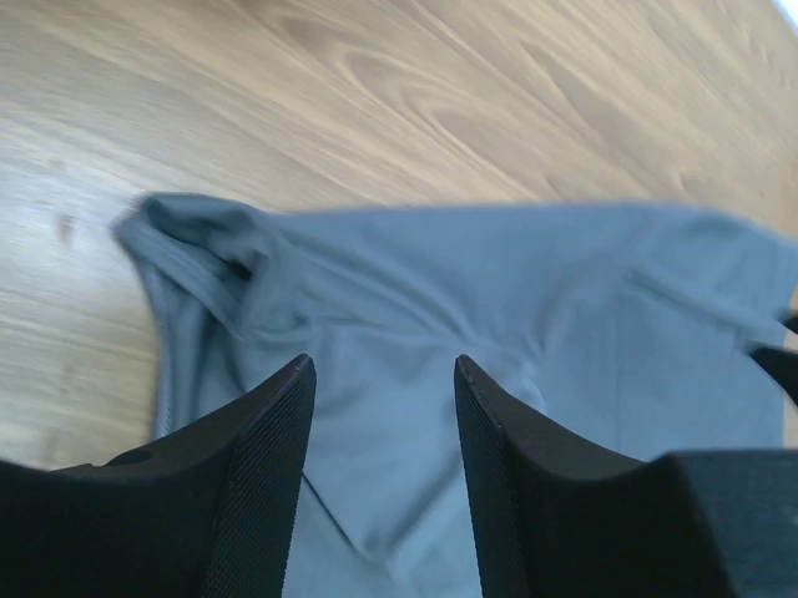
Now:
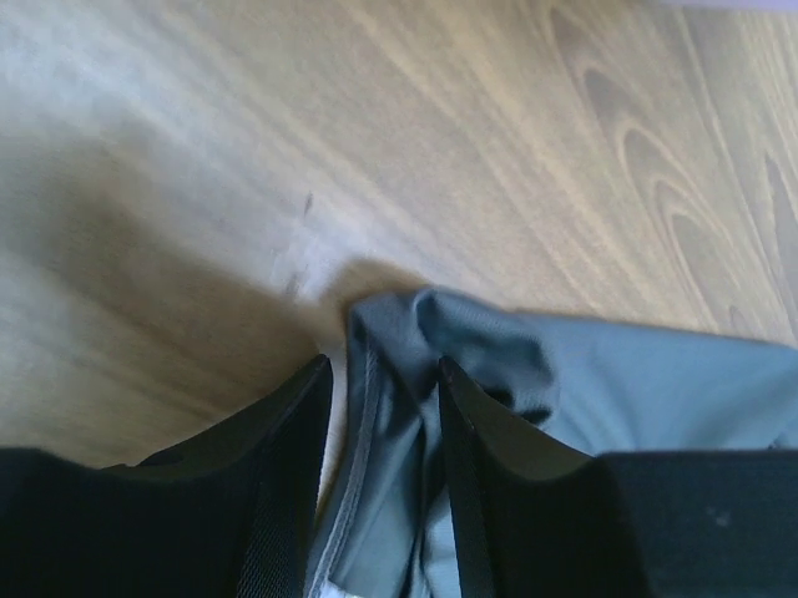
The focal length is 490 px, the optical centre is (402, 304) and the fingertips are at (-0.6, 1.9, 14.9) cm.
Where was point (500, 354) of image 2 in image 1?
[233, 231]
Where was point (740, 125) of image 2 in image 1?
[474, 23]
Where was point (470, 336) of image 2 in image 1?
[202, 223]
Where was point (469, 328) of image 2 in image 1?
[196, 216]
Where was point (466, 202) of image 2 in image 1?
[200, 139]
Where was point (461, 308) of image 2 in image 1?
[183, 203]
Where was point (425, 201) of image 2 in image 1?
[160, 145]
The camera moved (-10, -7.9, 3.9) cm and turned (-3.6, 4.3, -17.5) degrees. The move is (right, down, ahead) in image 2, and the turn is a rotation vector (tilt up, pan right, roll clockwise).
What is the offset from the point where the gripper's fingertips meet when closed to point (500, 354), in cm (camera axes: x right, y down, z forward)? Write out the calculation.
Same point in image 1: (233, 231)
Lens distortion: small
Corrected for the turn = (233, 231) rotated by (3.6, -4.3, 17.5) degrees = (225, 142)
Parallax in x = 225 − 500 = -275 px
Pixels from centre = 225 − 402 = -177 px
Depth = (focal length × move right − pixels from centre × move ahead) ÷ parallax = (490 × (-10) − (-177) × 3.9) ÷ (-275) = (-4900 − (-690.3)) ÷ (-275) = -4209.7 ÷ (-275) = 15.3 cm
Right of the camera = (x − centre x) × depth ÷ focal length = (500 − 402) × 15.3 ÷ 490 = 3.1 cm
Down from the camera = (y − centre y) × depth ÷ focal length = (354 − 304) × 15.3 ÷ 490 = 1.6 cm
From the fingertips = (right, down, depth) − fingertips = (3.1, 1.6, 15.3) − (-0.6, 1.9, 14.9) = (3.7, -0.3, 0.4) cm
Would closing now pinch that exact spot? maybe
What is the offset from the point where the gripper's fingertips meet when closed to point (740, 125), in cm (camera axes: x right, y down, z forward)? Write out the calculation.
Same point in image 1: (474, 23)
Lens distortion: small
Corrected for the turn = (474, 23) rotated by (3.6, -4.3, 17.5) degrees = (527, 16)
Parallax in x = 527 − 740 = -213 px
Pixels from centre = 527 − 402 = 125 px
Depth = (focal length × move right − pixels from centre × move ahead) ÷ parallax = (490 × (-10) − 125 × 3.9) ÷ (-213) = (-4900 − 487.5) ÷ (-213) = -5387.5 ÷ (-213) = 25.3 cm
Right of the camera ≈ 17.7 cm
Down from the camera ≈ -9.4 cm
From the fingertips = (right, down, depth) − fingertips = (17.7, -9.4, 25.3) − (-0.6, 1.9, 14.9) = (18.3, -11.3, 10.4) cm
Would closing now pinch that exact spot? no
